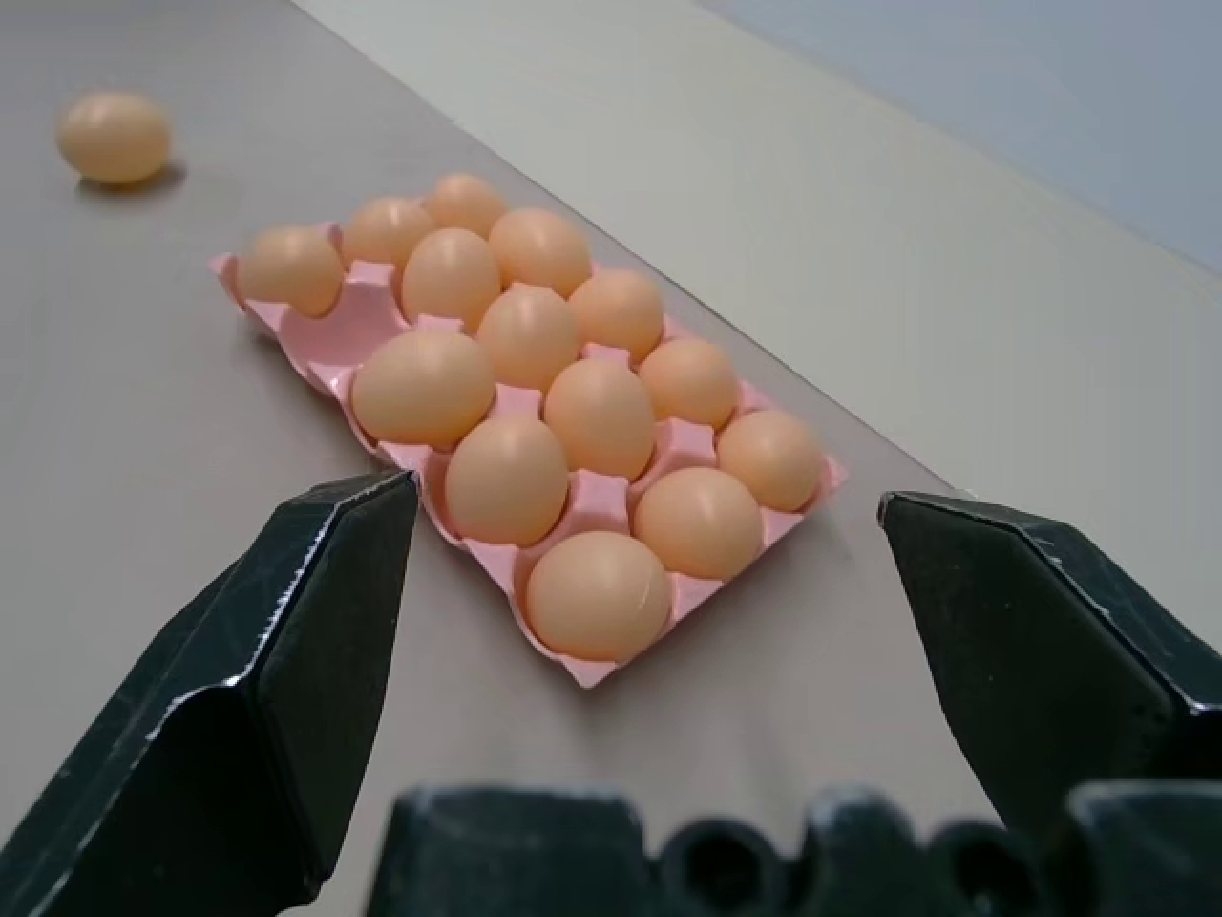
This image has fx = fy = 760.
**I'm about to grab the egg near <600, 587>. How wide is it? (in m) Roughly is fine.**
0.04 meters

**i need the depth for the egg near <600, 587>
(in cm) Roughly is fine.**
21 centimeters

